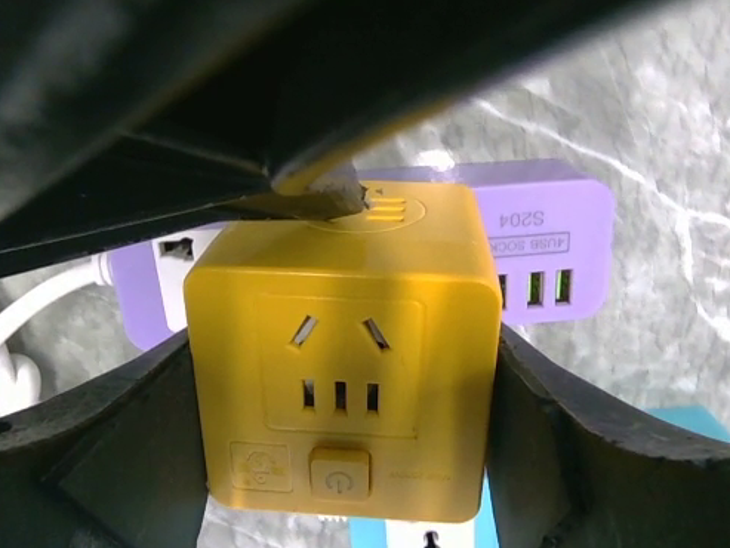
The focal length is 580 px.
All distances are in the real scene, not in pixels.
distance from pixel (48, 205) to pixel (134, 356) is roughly 0.171 meters
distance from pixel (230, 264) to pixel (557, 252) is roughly 0.118 meters
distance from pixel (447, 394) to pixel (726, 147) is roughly 0.165 meters
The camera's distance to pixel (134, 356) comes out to 0.227 meters.
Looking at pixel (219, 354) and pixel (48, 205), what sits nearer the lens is pixel (48, 205).
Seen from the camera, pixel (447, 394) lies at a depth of 0.111 meters.
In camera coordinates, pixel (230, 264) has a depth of 0.104 meters.
